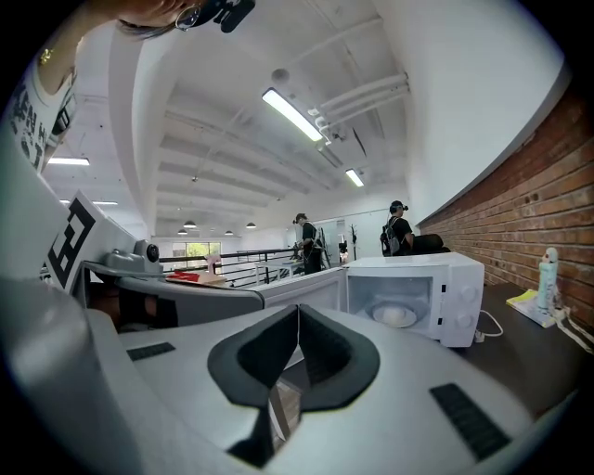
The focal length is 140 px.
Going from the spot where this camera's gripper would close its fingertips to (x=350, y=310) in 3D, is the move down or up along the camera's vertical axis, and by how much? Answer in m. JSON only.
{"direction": "down", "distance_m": 0.236}

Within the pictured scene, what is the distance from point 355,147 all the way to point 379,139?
0.75m

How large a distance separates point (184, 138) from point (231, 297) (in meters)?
3.67

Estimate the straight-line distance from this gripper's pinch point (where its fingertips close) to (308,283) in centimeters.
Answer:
28.1

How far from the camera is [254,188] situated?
15.497ft

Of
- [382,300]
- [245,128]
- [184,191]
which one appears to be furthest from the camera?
[184,191]

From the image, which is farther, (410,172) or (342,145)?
(410,172)

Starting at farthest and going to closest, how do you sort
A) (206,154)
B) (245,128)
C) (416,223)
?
(416,223) → (206,154) → (245,128)

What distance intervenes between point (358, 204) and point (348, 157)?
256.6cm

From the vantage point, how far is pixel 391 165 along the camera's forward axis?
3330mm

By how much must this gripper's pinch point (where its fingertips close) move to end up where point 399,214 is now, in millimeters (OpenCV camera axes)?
(1484, -360, 1681)

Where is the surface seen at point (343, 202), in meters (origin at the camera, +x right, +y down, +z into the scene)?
(1.714, -1.261, 5.130)

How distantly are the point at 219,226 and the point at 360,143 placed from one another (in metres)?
5.54

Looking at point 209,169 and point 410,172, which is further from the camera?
point 209,169

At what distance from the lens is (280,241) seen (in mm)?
5173

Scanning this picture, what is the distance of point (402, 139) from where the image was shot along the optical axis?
7.250 feet

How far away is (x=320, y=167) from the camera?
4.05m

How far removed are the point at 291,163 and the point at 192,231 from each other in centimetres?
456.3

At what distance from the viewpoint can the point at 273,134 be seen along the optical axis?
8.217 feet

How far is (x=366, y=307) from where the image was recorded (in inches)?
21.29

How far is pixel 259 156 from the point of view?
10.827 ft

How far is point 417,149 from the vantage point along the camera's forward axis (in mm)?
1676

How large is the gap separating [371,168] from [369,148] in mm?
1001

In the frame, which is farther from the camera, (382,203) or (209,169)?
(382,203)

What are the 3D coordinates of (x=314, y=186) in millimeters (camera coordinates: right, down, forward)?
(599, -1930, 5340)

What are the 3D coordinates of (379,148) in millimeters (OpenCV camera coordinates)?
(1871, -2030, 2697)

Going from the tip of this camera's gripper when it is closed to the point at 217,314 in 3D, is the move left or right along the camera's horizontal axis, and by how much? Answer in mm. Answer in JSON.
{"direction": "left", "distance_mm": 42}
